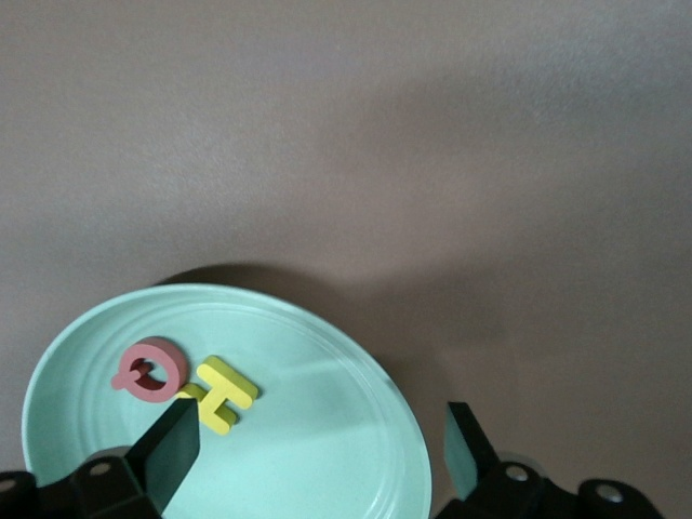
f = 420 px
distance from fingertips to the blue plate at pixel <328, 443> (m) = 0.057
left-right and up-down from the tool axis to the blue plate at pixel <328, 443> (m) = left by 0.001; down by 0.033
